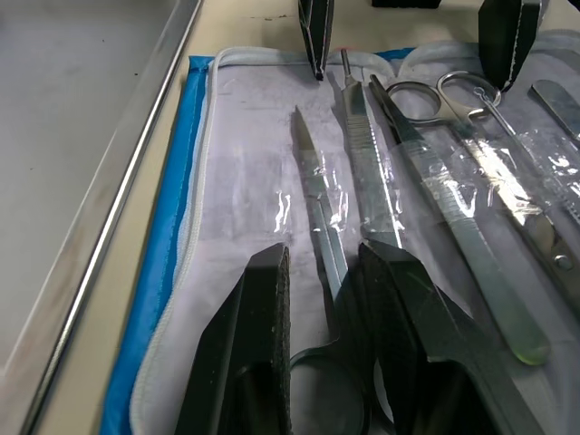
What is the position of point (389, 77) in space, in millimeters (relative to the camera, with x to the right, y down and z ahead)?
(43, -61, 153)

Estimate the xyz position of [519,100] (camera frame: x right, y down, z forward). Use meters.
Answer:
(0.093, -0.048, 0.141)

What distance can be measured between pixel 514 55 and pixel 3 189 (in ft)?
0.70

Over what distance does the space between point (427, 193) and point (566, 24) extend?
139 millimetres

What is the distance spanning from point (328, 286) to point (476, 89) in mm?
110

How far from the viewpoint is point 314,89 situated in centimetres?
15.1

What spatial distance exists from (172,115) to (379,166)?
9.4 cm

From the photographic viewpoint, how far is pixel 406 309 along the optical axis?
0.07m

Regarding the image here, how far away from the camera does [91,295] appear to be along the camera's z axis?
0.355 feet

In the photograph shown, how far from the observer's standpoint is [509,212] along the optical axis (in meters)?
0.11

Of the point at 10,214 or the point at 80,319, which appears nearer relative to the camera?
the point at 80,319

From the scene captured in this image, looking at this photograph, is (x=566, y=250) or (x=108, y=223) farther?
(x=108, y=223)

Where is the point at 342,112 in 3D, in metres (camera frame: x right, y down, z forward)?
(0.021, -0.042, 0.141)

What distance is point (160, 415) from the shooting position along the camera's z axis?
79mm

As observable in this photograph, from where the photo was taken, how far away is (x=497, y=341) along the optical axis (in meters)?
0.09

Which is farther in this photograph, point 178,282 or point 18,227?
point 18,227

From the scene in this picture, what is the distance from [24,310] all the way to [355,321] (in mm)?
102

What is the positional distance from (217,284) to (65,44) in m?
0.20

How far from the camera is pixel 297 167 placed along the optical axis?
125 mm

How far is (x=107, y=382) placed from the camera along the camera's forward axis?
0.09 meters

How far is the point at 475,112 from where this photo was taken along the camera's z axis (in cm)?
13.7
